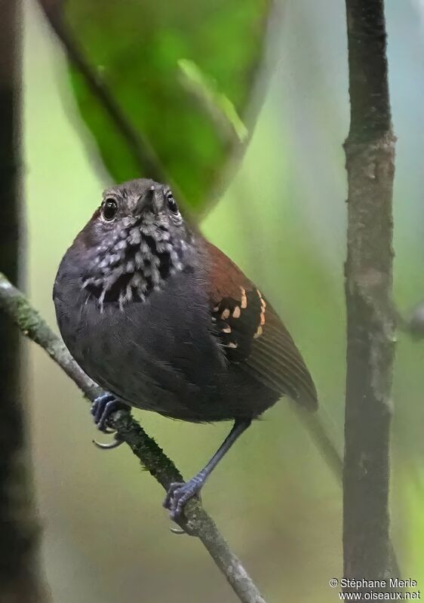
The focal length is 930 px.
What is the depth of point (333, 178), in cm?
24.4
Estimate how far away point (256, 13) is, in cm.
23.8
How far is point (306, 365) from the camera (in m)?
0.25
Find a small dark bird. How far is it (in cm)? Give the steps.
Position in the image: (171, 322)
Edges: (90, 220), (250, 422)
Apparent span = √((250 - 90)² + (422 - 220)²) = 258 px
Real span ≈ 6.3 cm
Depth = focal length · real span / apparent span = 930 · 6.3 / 258 = 22.7 cm
